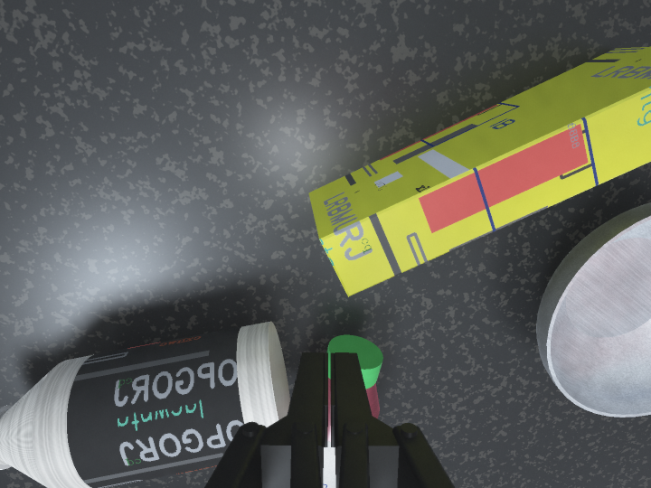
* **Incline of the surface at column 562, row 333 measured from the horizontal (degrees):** 25°
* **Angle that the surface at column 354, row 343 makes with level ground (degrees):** 90°
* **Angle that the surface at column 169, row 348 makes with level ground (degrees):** 85°
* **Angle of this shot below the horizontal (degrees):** 67°
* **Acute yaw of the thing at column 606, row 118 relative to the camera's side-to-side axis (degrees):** 24°
